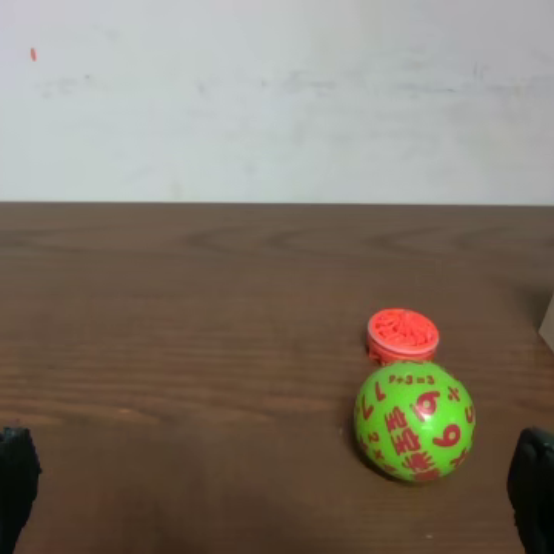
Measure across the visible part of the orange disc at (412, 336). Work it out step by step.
Real size ~ 5.3 cm
Edges: (367, 336), (439, 336)
Apparent size = 439 - 367 = 72 px
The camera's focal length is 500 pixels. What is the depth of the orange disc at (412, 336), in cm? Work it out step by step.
Depth = focal length * real size / apparent size = 500 * 5.3 / 72 = 36.8 cm
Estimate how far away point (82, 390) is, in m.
0.34
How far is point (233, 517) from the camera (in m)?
0.27
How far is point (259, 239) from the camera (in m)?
0.54
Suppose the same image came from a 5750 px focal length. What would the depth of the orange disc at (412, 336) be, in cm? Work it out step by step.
Depth = focal length * real size / apparent size = 5750 * 5.3 / 72 = 423.3 cm
